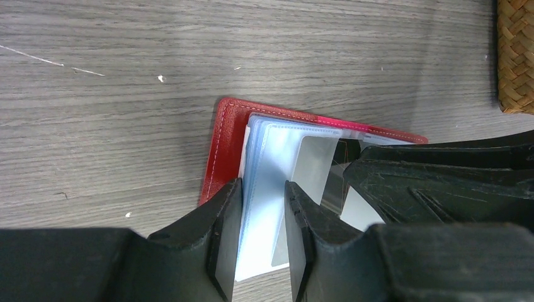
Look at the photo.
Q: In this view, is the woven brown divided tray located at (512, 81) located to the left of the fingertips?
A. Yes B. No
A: B. No
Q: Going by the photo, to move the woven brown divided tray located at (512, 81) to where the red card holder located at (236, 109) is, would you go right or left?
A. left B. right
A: A. left
